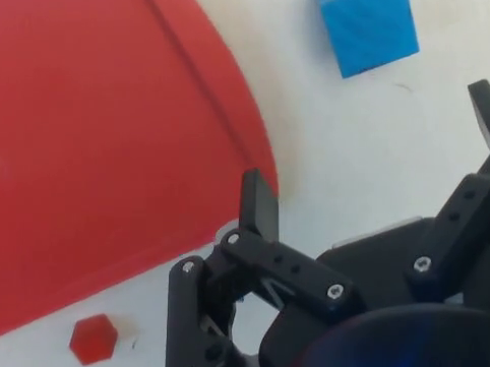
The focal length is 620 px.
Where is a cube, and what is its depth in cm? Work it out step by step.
Location: (367, 17)
Endpoints: (325, 29), (408, 0)
Size in pixels = √((408 - 325)² + (29 - 0)²) = 88 px
Real size ≈ 5.0 cm
Distance = focal length · real size / size in pixels = 620 · 5.0 / 88 = 35.2 cm
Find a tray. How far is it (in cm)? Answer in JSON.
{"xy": [73, 142], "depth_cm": 45.5}
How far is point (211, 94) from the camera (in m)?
0.43
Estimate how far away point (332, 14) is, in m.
0.36
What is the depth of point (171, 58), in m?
0.42
